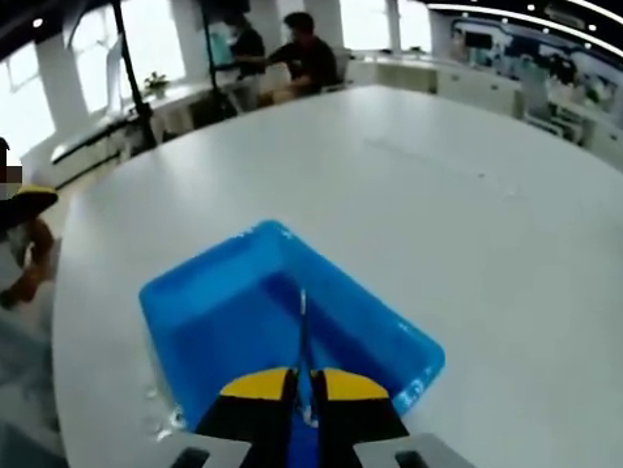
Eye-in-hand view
Operator: Distance of the spot at (x=528, y=184) relative to the blue container seen at (x=233, y=305)? Round it.
Robot: 46 centimetres
Operator: Estimate the distance that separates the spot at (x=466, y=195) and the spot at (x=291, y=239). Round it.
Robot: 26 centimetres
Operator: From the viewpoint of this shot, is the blue container seen at (x=233, y=305) under 10 centimetres away? Write 1 for yes and 0 for no.
Robot: 0
Operator: Guess how far the spot at (x=466, y=195) is from the lens. Round it.
Robot: 33 centimetres
Operator: Work out how far the spot at (x=528, y=184) is from the camera's viewpoint. Round it.
Robot: 34 centimetres
